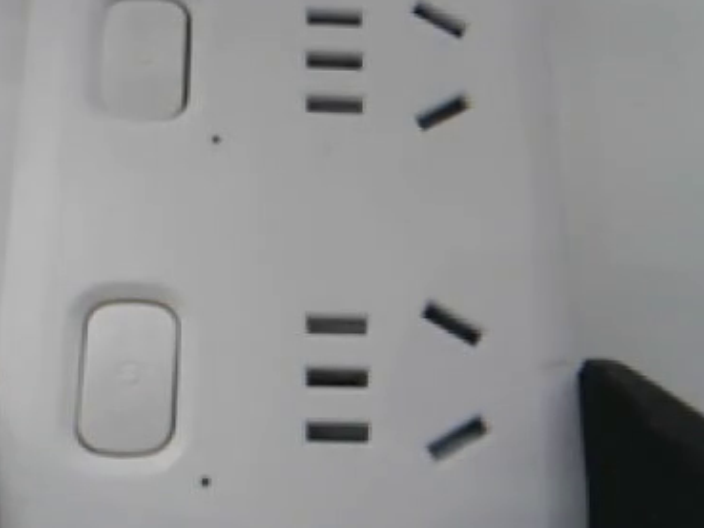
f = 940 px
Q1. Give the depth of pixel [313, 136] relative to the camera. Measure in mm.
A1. 108

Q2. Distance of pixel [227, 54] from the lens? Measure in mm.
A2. 109

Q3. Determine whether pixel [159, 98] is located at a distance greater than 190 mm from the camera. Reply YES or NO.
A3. NO

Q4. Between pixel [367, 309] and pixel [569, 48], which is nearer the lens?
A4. pixel [367, 309]

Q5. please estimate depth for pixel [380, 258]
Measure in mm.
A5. 106

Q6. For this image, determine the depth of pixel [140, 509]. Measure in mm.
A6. 97

